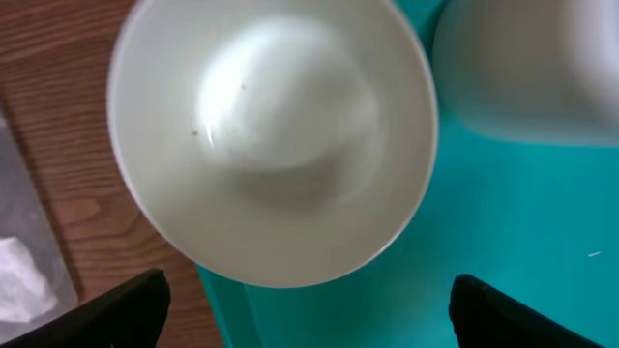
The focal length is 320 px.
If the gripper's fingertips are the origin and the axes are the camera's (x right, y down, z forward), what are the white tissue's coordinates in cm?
[-18.3, 4.8, 10.8]

